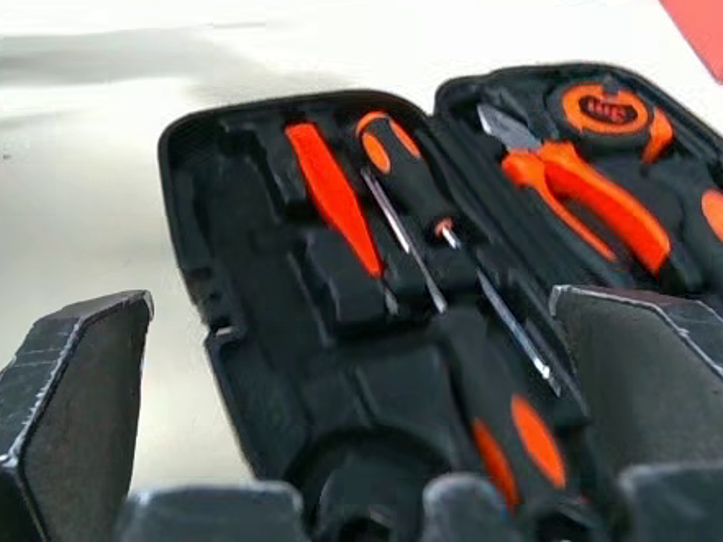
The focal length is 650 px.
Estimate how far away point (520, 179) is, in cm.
30.7
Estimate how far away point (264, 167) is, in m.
0.312
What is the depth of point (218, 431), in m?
0.235
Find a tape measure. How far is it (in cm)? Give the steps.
Pixel: (604, 115)
Opposite edges: (559, 88), (660, 151)
Size in pixels = √((660 - 559)² + (151 - 88)²) = 119 px
Real size ≈ 6.4 cm
Depth = focal length × real size / size in pixels = 650 × 6.4 / 119 = 35.0 cm
